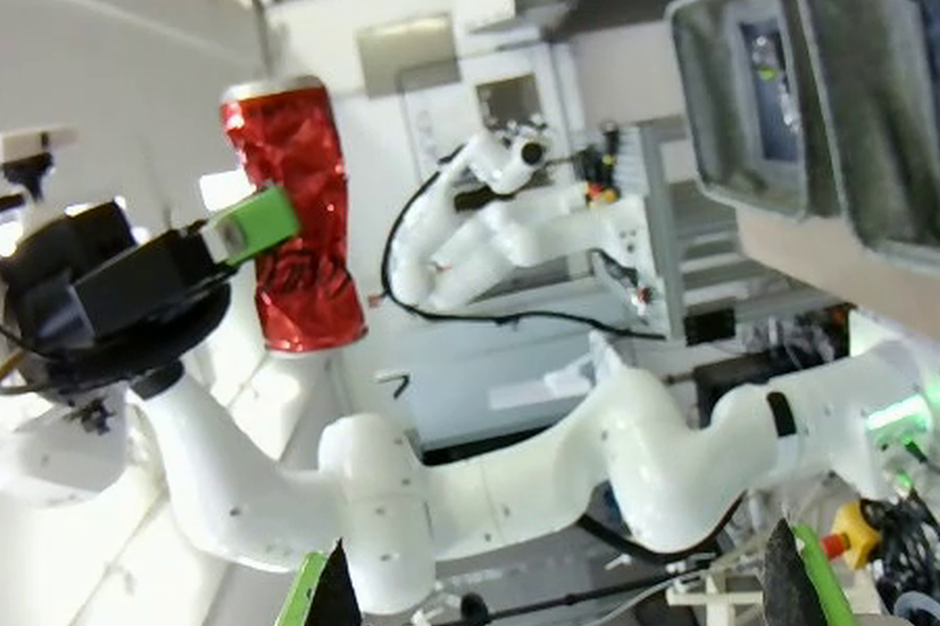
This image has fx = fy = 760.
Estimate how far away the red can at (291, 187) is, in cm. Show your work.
Actual size ≈ 12.3 cm
Endpoints: (272, 81), (321, 348)
Apparent size = √((321 − 272)² + (348 − 81)²) = 271 px
Depth = focal length × actual size / apparent size = 760 × 12.3 / 271 = 34.5 cm
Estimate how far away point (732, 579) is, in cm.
244.1
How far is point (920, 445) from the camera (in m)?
0.820
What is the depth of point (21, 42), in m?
2.085
